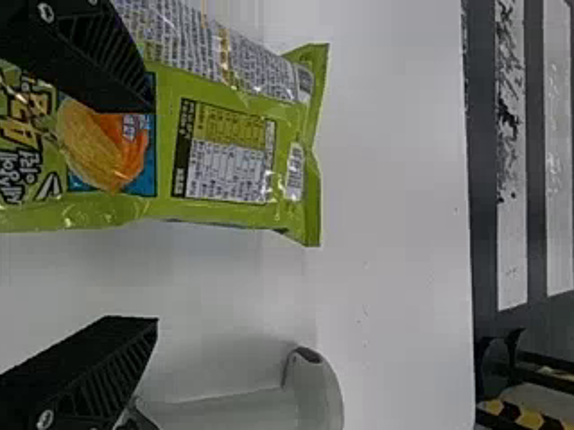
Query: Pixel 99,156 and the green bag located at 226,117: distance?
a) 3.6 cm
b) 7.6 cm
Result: b)
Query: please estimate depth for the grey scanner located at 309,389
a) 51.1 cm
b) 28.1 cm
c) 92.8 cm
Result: b)
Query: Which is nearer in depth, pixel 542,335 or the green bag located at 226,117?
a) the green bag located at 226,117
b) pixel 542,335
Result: a)
